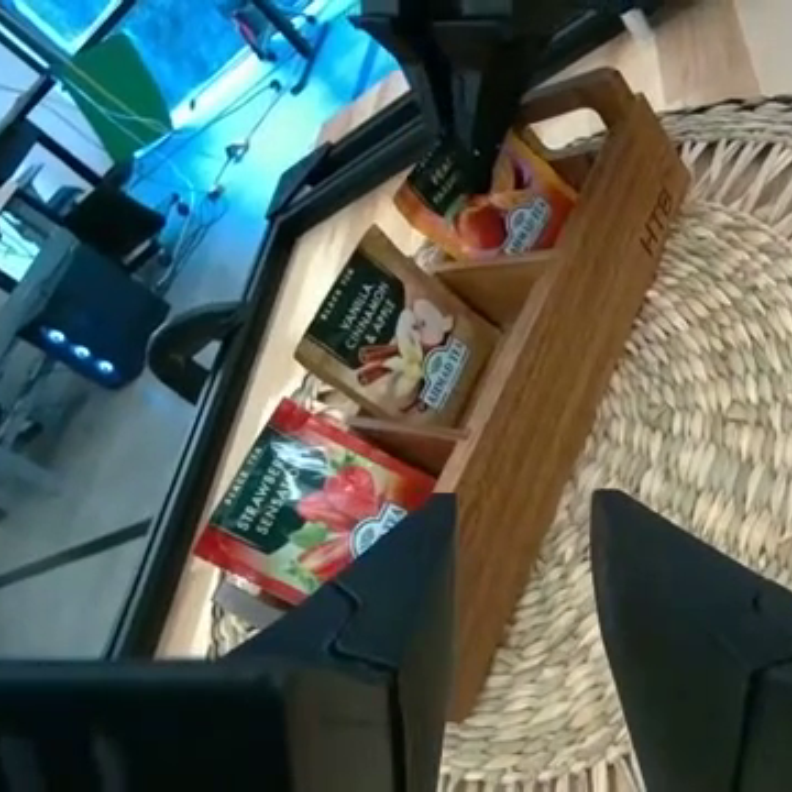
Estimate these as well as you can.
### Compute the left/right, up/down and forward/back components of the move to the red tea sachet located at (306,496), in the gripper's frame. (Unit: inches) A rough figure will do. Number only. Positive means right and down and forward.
-3, 3, 5

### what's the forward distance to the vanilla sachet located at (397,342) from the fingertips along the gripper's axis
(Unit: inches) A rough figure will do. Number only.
7

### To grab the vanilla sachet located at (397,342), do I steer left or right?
left

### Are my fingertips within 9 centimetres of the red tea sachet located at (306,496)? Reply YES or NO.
NO

